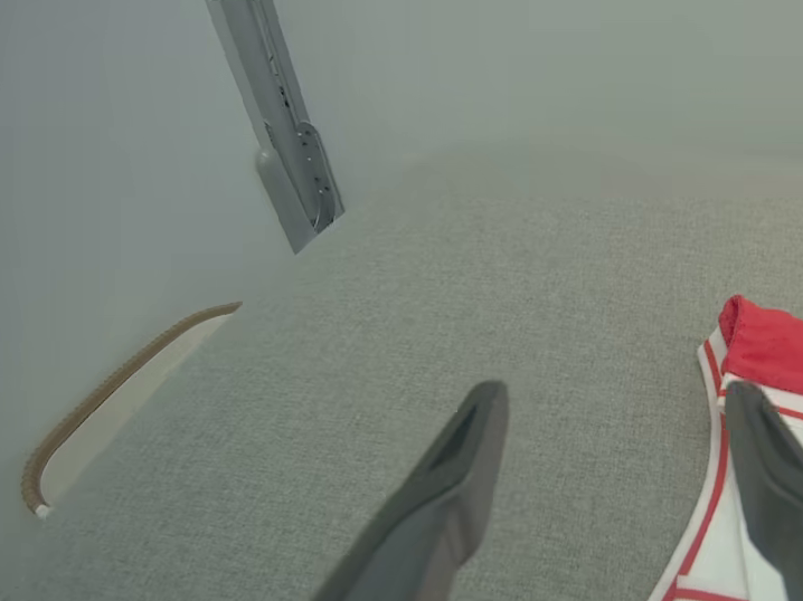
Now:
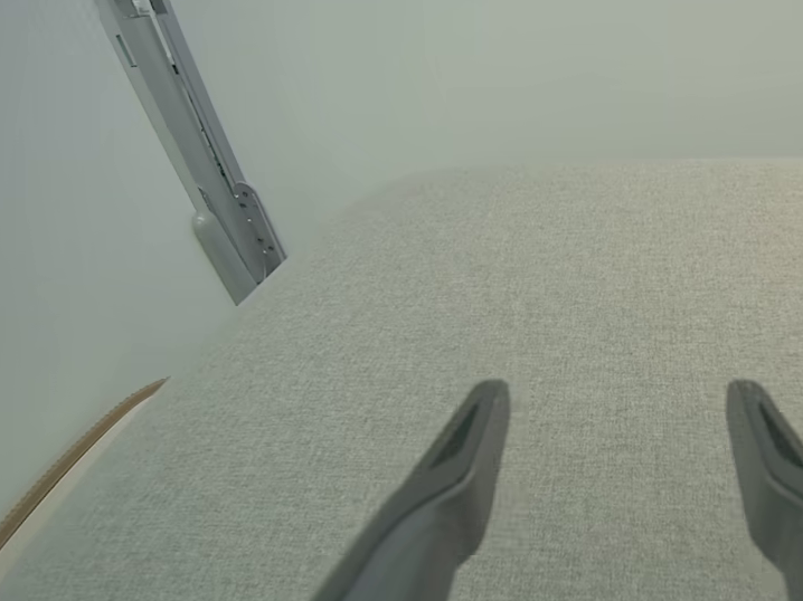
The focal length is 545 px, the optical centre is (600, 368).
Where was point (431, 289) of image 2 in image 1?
[475, 269]
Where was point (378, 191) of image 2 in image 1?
[435, 155]
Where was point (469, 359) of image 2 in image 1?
[503, 345]
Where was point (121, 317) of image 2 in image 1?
[181, 244]
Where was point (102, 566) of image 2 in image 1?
[158, 494]
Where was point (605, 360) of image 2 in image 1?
[630, 364]
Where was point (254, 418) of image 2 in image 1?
[302, 374]
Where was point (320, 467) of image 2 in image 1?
[357, 430]
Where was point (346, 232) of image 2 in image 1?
[401, 197]
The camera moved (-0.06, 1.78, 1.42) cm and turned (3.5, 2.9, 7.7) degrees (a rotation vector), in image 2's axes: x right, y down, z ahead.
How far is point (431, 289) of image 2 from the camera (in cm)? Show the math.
Same point in image 1: (475, 269)
Lens distortion: small
Without the rotation = (475, 269) rotated by (-3.5, -2.9, -7.7) degrees = (437, 321)
Parallax in y = 321 − 289 = 32 px
Pixels from centre = 321 − 368 = -47 px
Depth = (focal length × move down − pixels from centre × move ahead) ÷ parallax = (545 × 1.78 − (-47) × 1.42) ÷ 32 = (970.1 − (-66.74)) ÷ 32 = 1036.84 ÷ 32 = 32.4 cm
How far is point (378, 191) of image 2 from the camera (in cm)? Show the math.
Same point in image 1: (435, 155)
Lens distortion: small
Without the rotation = (435, 155) rotated by (-3.5, -2.9, -7.7) degrees = (383, 215)
Parallax in y = 215 − 191 = 24 px
Pixels from centre = 215 − 368 = -153 px
Depth = (focal length × move down − pixels from centre × move ahead) ÷ parallax = (545 × 1.78 − (-153) × 1.42) ÷ 24 = (970.1 − (-217.26)) ÷ 24 = 1187.36 ÷ 24 = 49.5 cm
